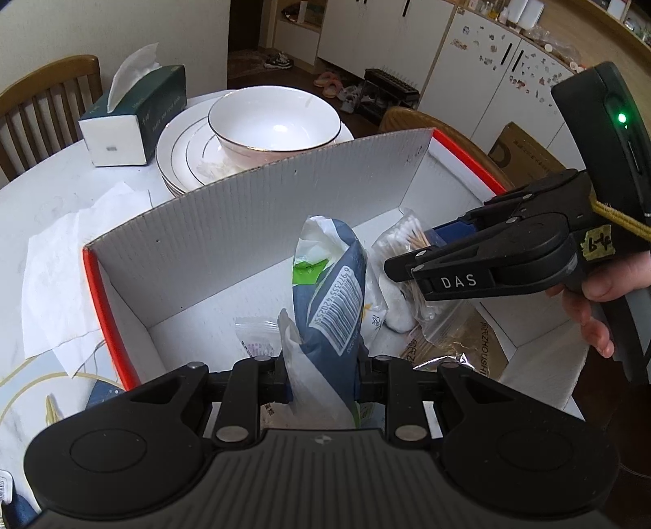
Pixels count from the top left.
Which has the lower depth value, the spot at pixel (517,108) or the spot at pixel (71,288)? Answer: The spot at pixel (71,288)
Which is closer to the camera if you compare the spot at pixel (515,171) and the spot at pixel (246,239)? Answer: The spot at pixel (246,239)
How far is it from the spot at pixel (246,239) over to the spot at pixel (515,171)? Answer: 1.59 metres
I want to know how far the spot at pixel (338,330) is from the spot at pixel (293,18). Answer: 2.91 metres
How far is the spot at pixel (232,49) from me, looking through this camera? Answer: 2.23 metres
Which is the more faraway one, the spot at pixel (338,330) or the spot at pixel (293,18)? Answer: The spot at pixel (293,18)
Between the spot at pixel (71,288) and the spot at pixel (517,108), how far is it? Answer: 1.85 metres
